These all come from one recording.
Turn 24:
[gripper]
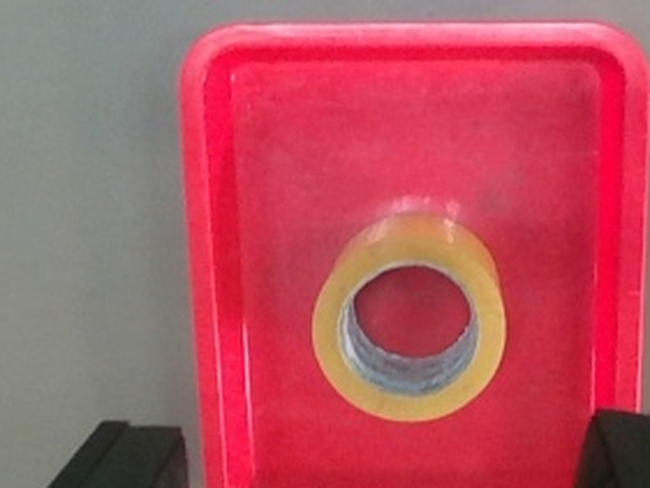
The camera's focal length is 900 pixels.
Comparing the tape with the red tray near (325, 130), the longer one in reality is the red tray.
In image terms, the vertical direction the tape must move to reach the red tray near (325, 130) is up.
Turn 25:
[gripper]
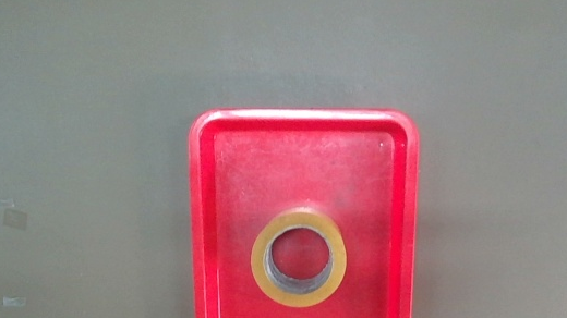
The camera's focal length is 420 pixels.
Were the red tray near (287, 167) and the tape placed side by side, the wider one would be the red tray.
